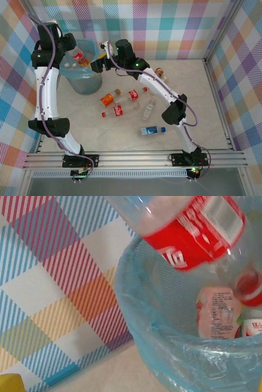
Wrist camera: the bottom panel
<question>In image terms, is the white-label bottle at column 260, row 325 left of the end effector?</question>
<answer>No.</answer>
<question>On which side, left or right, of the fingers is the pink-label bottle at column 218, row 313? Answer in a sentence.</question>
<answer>Relative to the gripper, the pink-label bottle at column 218, row 313 is on the right.</answer>
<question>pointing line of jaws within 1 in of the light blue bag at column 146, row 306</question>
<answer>No.</answer>
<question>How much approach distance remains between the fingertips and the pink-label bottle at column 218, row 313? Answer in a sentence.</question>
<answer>The along-axis distance from the fingertips to the pink-label bottle at column 218, row 313 works out to 25.6 cm.</answer>
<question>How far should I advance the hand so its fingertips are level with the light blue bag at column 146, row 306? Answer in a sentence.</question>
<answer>The forward distance from the fingertips along the approach axis to the light blue bag at column 146, row 306 is 13.6 cm.</answer>
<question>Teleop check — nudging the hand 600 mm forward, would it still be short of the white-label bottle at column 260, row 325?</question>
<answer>No.</answer>
